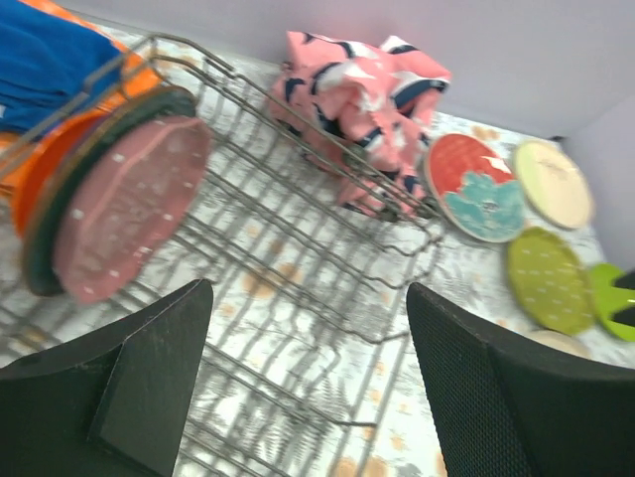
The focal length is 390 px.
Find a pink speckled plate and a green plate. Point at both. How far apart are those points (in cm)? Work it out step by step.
Pink speckled plate: at (133, 199), depth ≈ 34.1 cm
Green plate: at (548, 277), depth ≈ 67.5 cm
Difference in the image plane ≈ 58.2 cm
Depth difference = 67.5 − 34.1 = 33.4 cm
Total distance = √(difference in the image plane² + depth difference²) = √(58.2² + 33.4²) = 67.1 cm
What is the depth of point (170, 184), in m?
0.400
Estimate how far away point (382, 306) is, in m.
0.533
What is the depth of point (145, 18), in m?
0.548
